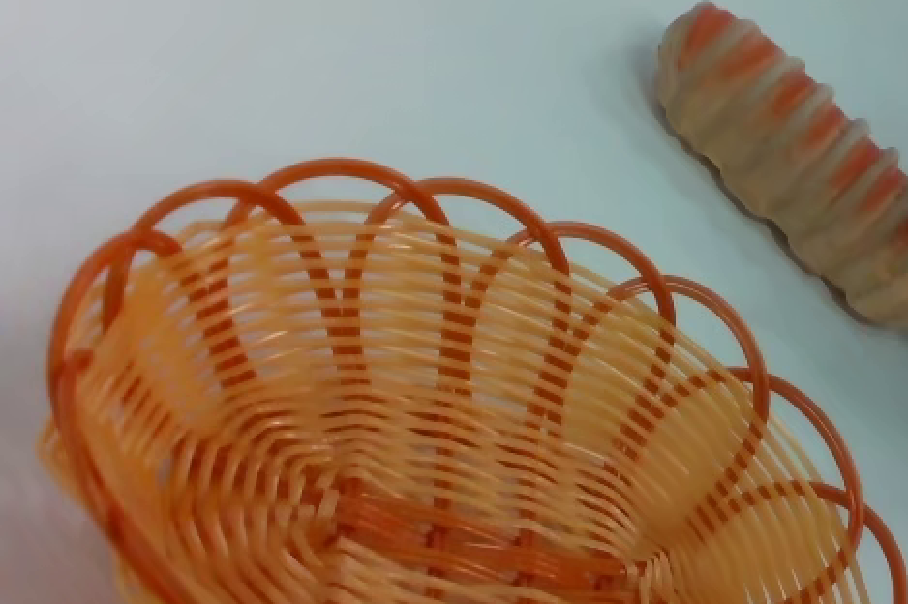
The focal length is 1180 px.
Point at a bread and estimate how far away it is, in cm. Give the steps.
Location: (814, 163)
Opposite edges: (762, 221), (858, 120)
Span in the image = √((858 − 762)² + (221 − 120)²) = 139 px
Real span ≈ 4.5 cm
Depth = focal length × real span ÷ span in the image = 1180 × 4.5 ÷ 139 = 38.2 cm
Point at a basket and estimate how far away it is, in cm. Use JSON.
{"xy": [235, 368], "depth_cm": 22.4}
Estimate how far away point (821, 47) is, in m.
0.522
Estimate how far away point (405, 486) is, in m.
0.240
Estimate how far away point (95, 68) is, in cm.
27.4
